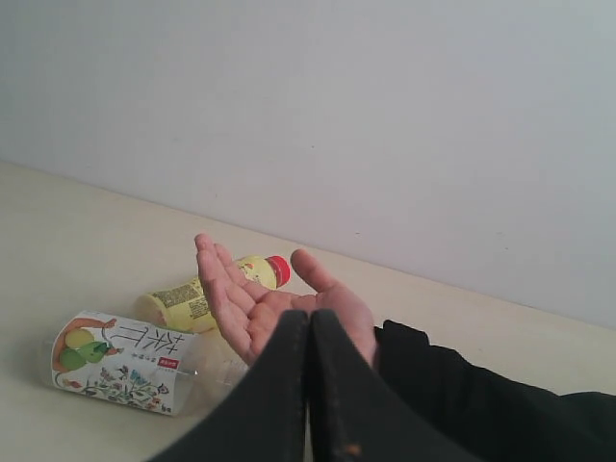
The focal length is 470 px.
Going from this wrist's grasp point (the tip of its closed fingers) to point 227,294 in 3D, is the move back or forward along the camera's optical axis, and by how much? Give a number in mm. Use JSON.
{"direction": "forward", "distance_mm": 226}

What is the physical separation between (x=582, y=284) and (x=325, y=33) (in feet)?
1.615

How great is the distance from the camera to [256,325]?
1.117 ft

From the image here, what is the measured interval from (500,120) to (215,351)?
1.476 ft

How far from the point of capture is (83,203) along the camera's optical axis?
0.775m

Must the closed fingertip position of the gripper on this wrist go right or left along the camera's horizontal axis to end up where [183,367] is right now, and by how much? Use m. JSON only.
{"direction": "left", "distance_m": 0.104}

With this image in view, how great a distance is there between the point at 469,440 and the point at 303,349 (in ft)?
0.843

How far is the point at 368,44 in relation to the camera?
0.626 m

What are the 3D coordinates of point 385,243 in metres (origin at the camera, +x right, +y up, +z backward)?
(0.121, -0.049, -0.726)

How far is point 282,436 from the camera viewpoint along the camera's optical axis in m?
0.066

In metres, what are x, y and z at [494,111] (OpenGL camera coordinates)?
(0.240, 0.129, -0.611)

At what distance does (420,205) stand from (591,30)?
29.2cm

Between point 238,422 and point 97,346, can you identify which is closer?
point 238,422

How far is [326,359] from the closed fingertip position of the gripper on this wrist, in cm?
3.0

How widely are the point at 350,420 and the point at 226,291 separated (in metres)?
0.283

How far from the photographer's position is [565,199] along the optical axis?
0.627 meters

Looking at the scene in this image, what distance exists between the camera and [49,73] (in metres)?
0.789

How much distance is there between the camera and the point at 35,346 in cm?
47.6

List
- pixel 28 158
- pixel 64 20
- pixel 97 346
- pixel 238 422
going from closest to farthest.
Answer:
pixel 238 422, pixel 97 346, pixel 64 20, pixel 28 158

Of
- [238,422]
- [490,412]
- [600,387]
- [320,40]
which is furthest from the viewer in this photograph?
[320,40]

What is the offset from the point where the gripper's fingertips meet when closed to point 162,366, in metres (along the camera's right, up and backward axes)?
(-0.120, -0.097, -0.280)

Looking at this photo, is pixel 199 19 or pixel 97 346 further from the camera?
pixel 199 19

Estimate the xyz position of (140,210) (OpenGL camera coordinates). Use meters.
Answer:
(-0.275, 0.003, -0.786)

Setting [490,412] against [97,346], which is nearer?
[490,412]

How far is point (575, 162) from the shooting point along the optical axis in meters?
0.606

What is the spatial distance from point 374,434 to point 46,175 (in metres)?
0.922

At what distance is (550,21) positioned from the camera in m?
0.558
